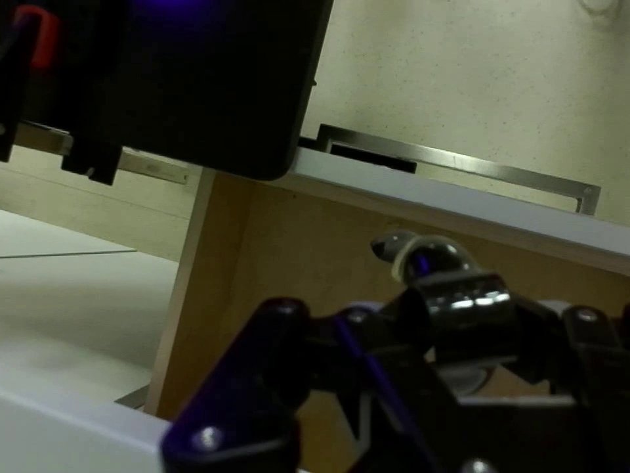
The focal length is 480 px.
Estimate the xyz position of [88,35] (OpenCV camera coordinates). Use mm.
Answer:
(-158, -140, 353)

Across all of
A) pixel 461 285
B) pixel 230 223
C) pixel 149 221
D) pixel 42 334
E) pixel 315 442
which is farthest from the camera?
pixel 149 221

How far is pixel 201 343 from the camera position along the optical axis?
444 mm

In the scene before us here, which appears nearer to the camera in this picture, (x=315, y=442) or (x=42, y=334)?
(x=315, y=442)

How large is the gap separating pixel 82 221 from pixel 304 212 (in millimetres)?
1145

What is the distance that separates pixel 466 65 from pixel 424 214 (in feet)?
3.210

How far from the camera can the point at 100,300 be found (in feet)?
2.416

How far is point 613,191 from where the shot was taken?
1105mm

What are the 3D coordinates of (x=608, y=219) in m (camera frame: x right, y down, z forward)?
(0.707, -0.042, 1.108)

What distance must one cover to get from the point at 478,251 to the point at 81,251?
2.874 feet

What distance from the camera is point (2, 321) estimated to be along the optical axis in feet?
1.861

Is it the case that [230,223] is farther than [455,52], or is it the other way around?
[455,52]

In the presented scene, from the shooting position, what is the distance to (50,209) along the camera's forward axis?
144.6 centimetres

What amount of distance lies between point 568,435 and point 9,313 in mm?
654

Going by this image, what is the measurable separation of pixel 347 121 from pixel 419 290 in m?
1.167

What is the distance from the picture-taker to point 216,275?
0.438m

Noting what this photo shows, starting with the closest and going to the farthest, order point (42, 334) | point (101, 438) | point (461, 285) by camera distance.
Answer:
point (461, 285)
point (101, 438)
point (42, 334)

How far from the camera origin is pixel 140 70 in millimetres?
357

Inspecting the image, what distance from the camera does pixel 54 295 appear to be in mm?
706

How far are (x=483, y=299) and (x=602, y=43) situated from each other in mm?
1273

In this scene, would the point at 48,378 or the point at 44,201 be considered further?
the point at 44,201

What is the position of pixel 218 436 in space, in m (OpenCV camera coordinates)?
(-0.017, 0.035, 0.086)

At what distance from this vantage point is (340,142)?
16.60 inches
